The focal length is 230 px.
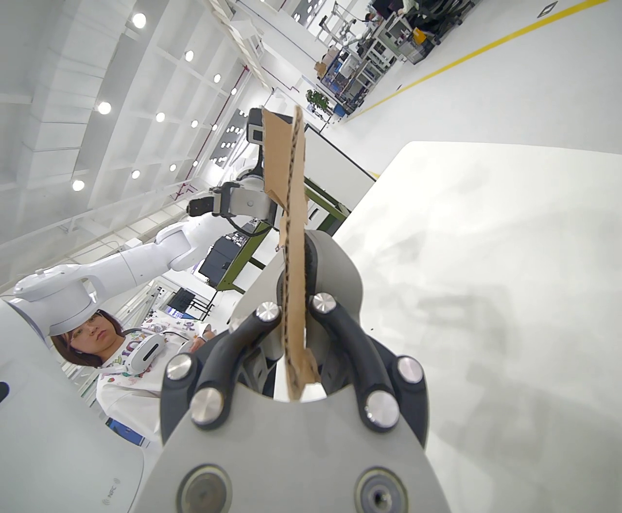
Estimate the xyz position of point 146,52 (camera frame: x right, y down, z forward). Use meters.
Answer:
(-2.838, -3.356, 3.771)

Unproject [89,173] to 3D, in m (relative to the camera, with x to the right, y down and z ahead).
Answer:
(-4.240, -1.360, 4.230)

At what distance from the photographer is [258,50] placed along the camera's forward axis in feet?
17.191

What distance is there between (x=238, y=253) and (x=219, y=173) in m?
6.159

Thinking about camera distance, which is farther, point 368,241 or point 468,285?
point 368,241

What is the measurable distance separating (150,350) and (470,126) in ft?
6.330

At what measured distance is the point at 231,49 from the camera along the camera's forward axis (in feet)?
17.648

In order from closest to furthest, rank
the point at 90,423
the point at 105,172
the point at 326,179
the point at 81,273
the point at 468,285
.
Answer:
the point at 468,285
the point at 90,423
the point at 81,273
the point at 326,179
the point at 105,172

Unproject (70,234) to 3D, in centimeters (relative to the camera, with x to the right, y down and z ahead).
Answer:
(-467.6, -16.5, 426.7)

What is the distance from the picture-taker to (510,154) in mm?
281

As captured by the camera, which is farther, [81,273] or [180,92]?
[180,92]

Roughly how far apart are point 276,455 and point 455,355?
23.4 cm

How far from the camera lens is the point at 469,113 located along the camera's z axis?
1.368 m

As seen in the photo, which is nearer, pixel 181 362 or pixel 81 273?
pixel 181 362

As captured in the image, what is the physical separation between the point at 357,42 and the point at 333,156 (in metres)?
3.682

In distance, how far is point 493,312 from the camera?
0.207 m

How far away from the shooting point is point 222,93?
233.92 inches

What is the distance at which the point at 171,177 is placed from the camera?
20.279ft

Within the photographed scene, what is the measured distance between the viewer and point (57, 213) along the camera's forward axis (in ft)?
12.966

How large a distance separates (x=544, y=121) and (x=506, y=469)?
133.2cm

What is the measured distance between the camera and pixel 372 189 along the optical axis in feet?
1.988

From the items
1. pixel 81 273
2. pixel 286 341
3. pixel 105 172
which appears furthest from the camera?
pixel 105 172

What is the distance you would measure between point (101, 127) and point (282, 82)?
4032mm
